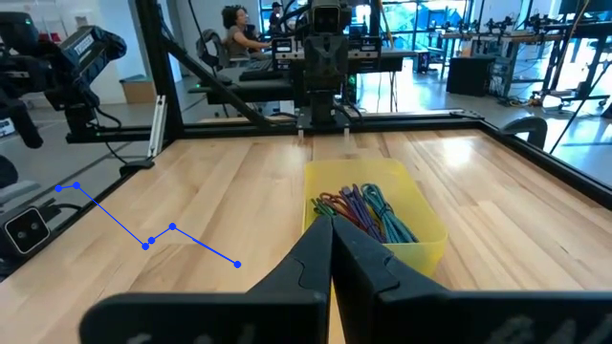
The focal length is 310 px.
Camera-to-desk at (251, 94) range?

1042 millimeters

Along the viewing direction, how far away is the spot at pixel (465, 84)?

4746 millimeters

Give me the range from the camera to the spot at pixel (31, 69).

606 millimeters

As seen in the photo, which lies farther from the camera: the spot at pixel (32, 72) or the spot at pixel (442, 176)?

The spot at pixel (32, 72)

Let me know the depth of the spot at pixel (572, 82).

4246 millimeters

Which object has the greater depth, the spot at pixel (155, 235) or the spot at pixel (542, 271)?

The spot at pixel (155, 235)

